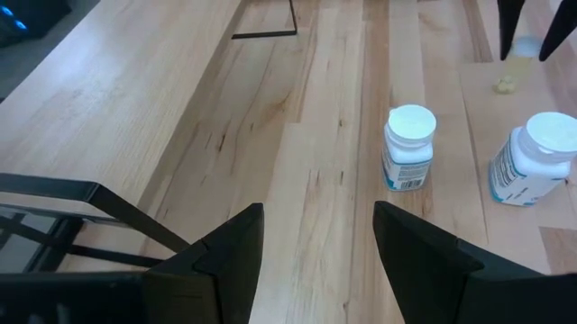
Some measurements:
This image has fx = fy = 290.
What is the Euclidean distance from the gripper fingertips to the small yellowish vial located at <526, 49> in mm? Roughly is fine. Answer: 332mm
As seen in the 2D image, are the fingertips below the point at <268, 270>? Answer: no
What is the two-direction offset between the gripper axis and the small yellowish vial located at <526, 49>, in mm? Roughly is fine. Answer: right by 233mm / up by 66mm
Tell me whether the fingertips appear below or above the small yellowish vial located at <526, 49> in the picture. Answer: below
